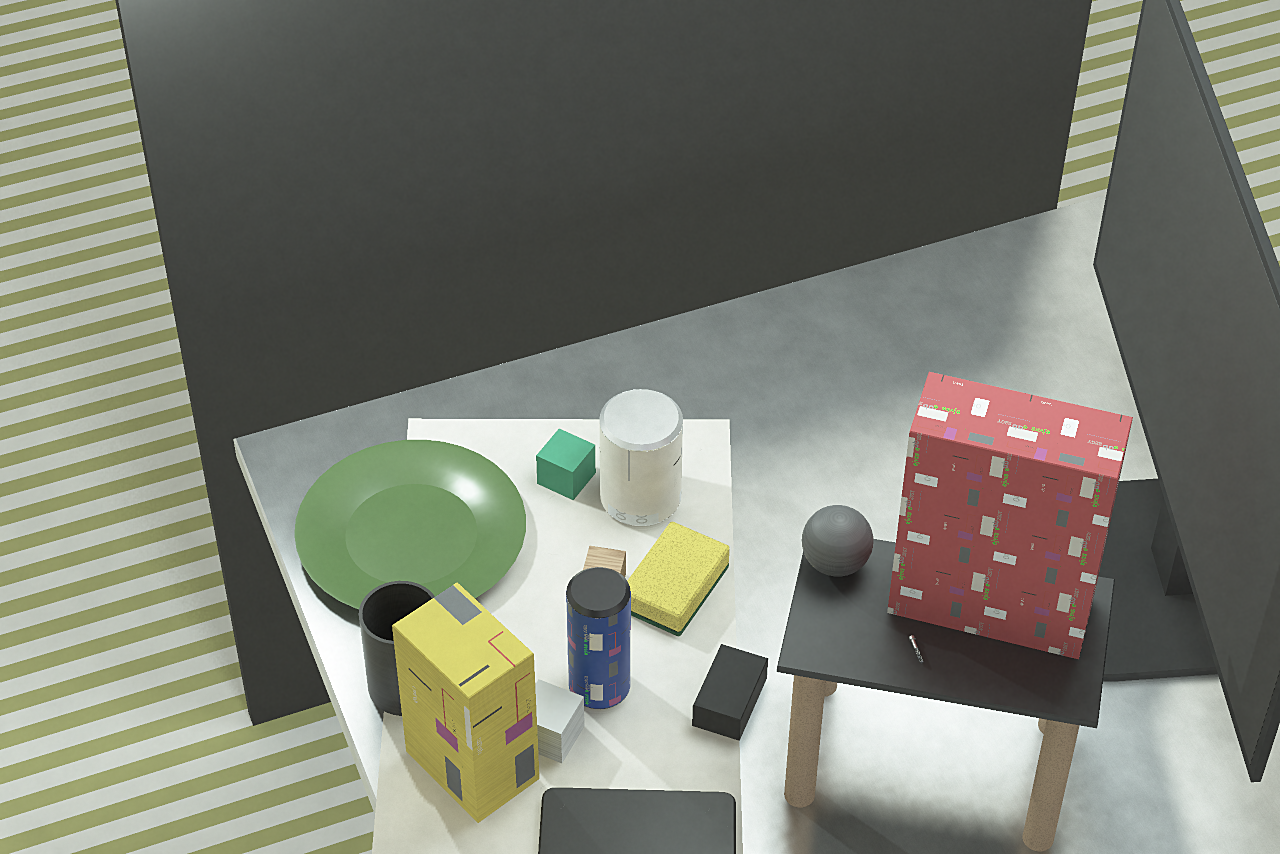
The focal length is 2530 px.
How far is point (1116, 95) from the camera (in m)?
3.721
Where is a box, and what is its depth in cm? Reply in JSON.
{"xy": [1005, 513], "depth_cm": 186.4}
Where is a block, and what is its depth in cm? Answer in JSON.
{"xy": [566, 464], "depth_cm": 229.0}
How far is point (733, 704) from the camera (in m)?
2.122
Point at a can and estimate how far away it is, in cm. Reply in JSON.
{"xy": [640, 457], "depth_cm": 221.8}
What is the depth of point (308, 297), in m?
2.501
